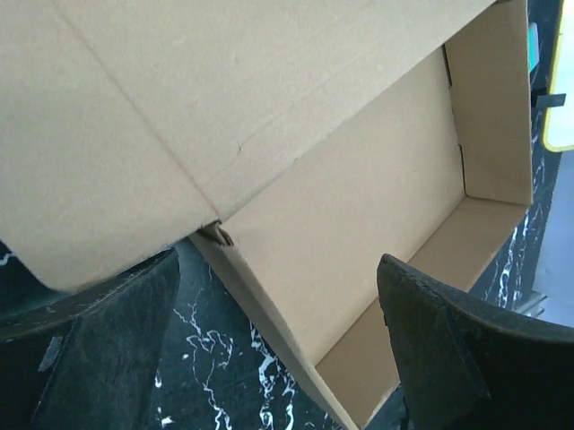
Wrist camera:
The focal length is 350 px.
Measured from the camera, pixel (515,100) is 0.27 m away.
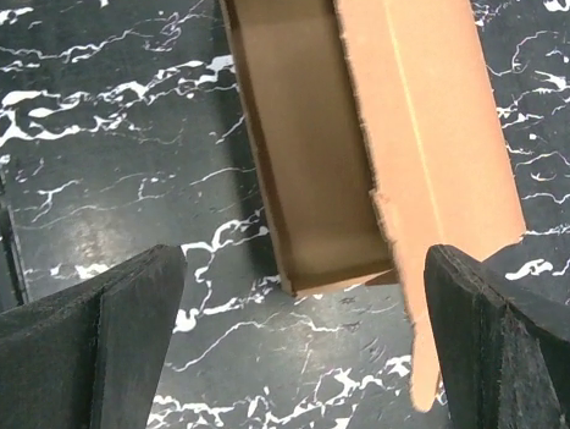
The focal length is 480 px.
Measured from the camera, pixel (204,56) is 0.39 m away.
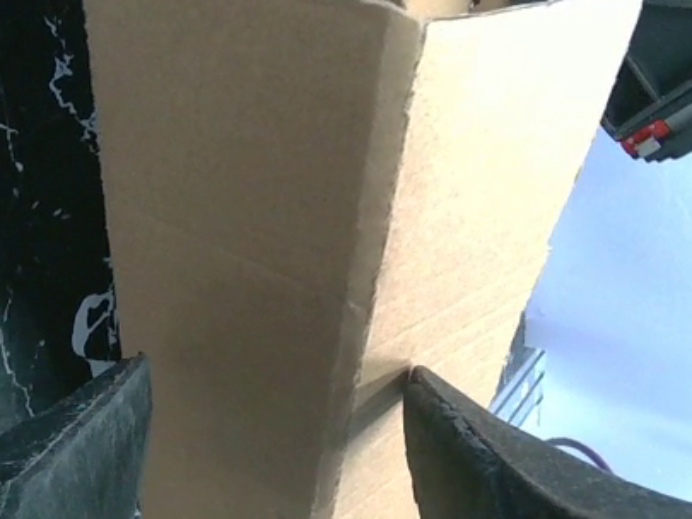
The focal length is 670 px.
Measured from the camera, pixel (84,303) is 0.20 m away.
